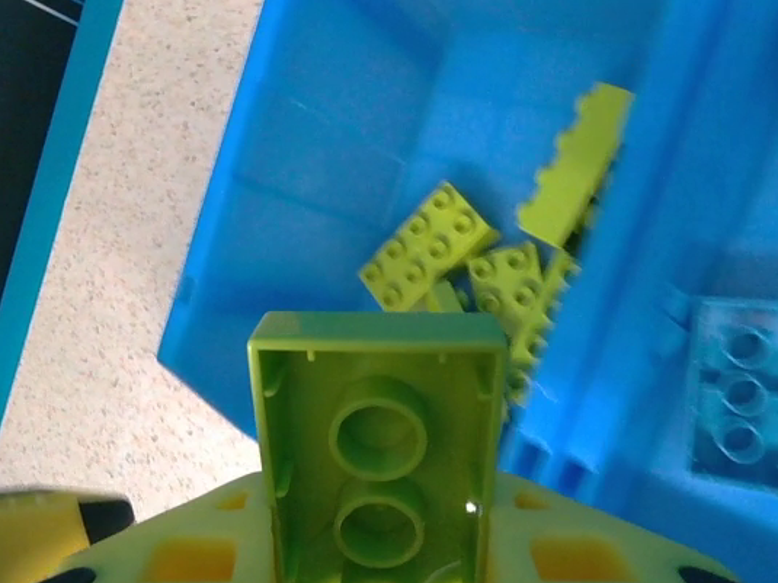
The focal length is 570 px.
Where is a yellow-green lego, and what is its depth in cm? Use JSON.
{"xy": [445, 233], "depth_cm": 26.1}
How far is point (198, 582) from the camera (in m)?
0.064
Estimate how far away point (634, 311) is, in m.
0.135
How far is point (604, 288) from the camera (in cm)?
13.8
